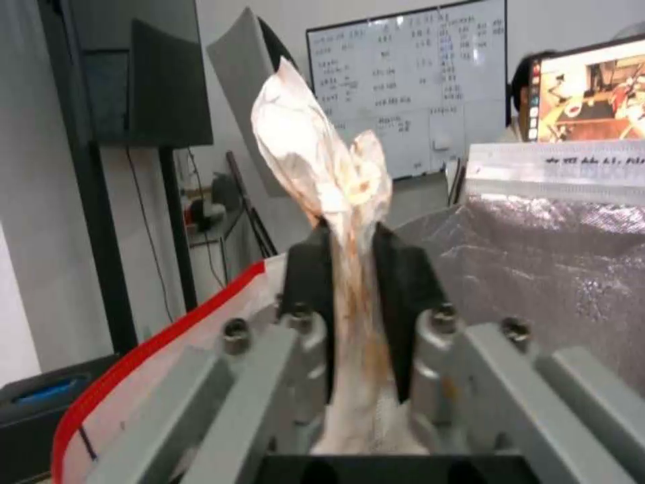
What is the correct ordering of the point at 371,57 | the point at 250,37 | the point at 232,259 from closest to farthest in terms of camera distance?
the point at 250,37 < the point at 232,259 < the point at 371,57

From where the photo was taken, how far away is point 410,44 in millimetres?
2660

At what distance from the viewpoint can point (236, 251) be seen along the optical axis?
7.762 ft

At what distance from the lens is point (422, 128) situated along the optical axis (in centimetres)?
282.3

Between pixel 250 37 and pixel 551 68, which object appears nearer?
pixel 551 68

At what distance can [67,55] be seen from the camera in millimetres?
643

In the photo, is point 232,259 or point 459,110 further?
point 459,110

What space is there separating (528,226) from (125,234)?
44.20 inches

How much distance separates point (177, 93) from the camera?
1.13 m

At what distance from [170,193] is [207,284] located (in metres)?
0.59

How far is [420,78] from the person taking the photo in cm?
272.7

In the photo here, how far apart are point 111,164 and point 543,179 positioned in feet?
3.61

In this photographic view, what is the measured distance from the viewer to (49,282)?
27.49 inches

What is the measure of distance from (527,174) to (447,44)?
2.90 meters

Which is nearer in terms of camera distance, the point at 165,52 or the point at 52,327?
the point at 52,327

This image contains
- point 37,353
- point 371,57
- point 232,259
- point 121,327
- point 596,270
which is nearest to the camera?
point 596,270

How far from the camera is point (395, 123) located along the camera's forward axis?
2.79 m

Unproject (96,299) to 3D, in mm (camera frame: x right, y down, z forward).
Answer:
(-578, 109, 830)

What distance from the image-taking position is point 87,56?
2.190 ft

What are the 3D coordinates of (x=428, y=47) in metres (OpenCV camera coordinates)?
(0.870, -1.206, 2.678)

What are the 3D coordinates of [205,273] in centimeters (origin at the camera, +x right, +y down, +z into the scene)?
(-63.7, 12.8, 178.2)

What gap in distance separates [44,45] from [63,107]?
160mm

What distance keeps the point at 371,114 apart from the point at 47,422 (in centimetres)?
259.1
